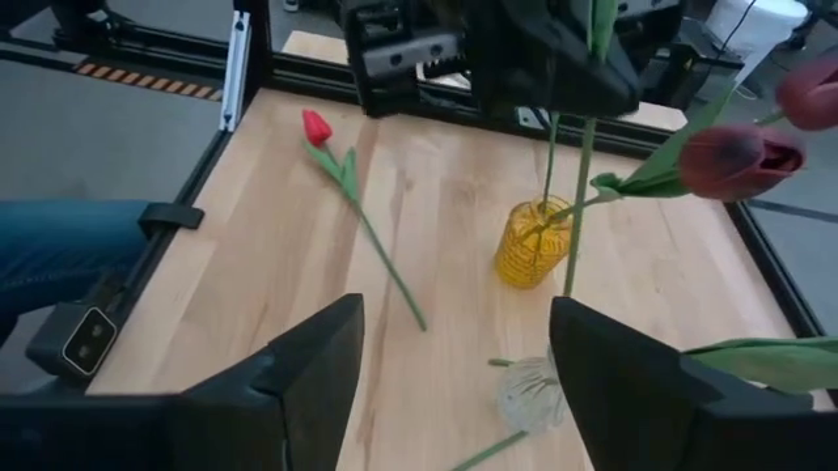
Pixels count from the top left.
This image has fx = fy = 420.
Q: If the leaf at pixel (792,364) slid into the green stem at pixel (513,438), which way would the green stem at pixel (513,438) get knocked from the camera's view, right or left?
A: left
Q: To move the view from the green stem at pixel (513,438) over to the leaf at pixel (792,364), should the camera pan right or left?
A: right
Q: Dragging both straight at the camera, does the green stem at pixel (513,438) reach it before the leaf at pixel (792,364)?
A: no
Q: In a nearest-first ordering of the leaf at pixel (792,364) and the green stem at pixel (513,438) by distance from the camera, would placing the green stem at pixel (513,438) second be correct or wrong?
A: correct
